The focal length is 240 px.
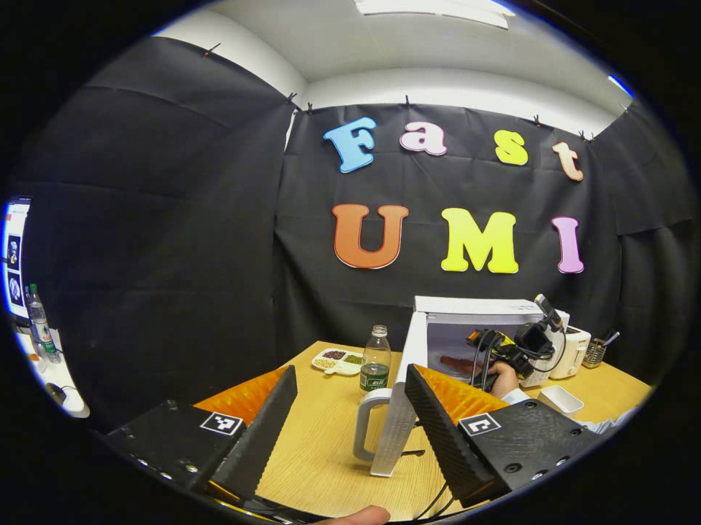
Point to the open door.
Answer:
[399,409]

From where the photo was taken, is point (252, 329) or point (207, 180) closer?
point (207, 180)

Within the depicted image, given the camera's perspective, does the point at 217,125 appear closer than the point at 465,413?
No

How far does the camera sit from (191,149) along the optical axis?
0.55 m

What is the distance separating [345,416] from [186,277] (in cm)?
61.8

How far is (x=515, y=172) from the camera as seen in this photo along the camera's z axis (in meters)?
0.80

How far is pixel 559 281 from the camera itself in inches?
26.96

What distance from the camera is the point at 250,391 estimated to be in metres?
0.10

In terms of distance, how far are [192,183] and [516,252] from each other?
1.23 meters

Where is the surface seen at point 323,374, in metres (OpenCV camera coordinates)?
(-0.075, 0.335, 0.549)

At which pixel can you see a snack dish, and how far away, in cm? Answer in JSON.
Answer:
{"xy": [334, 360], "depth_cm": 61.8}

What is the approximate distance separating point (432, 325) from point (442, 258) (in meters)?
0.47

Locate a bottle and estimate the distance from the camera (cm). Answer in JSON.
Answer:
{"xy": [374, 359], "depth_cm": 41.2}

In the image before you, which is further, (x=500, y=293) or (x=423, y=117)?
(x=423, y=117)

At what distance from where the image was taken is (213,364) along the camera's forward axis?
0.64 m

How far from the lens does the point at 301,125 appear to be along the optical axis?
1000 millimetres

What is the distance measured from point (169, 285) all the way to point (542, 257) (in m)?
1.35

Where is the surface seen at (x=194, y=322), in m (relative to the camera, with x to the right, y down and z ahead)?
(-0.502, 0.215, 0.605)

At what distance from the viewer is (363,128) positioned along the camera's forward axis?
96.3 cm

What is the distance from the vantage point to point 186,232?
58.8 centimetres
